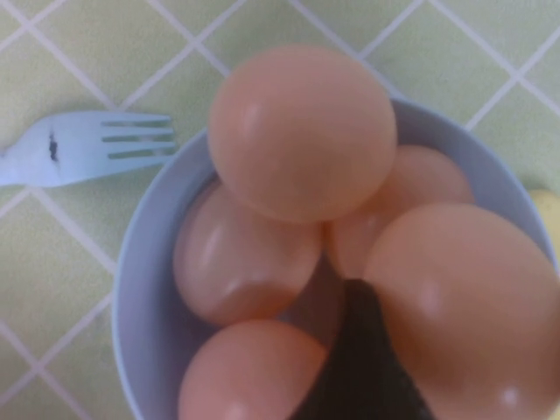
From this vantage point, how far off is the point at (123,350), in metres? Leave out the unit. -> 0.135
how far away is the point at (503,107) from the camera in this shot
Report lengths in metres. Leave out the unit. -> 0.203
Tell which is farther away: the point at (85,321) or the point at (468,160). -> point at (85,321)
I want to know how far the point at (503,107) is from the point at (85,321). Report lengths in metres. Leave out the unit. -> 0.172
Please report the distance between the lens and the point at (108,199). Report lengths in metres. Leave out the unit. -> 0.194
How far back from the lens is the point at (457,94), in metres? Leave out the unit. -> 0.202
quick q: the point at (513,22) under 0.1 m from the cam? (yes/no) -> no
